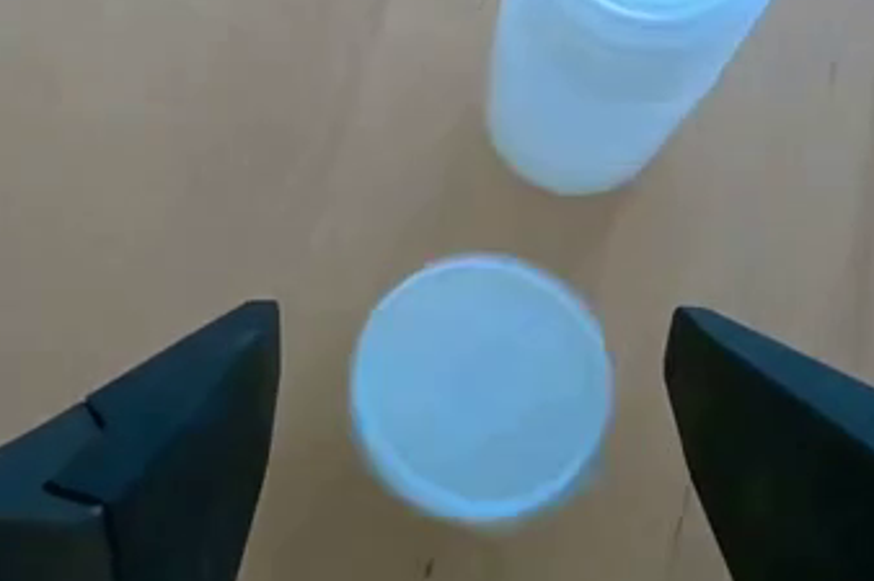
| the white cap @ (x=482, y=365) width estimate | 2.7 cm |
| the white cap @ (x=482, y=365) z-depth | 8.6 cm |
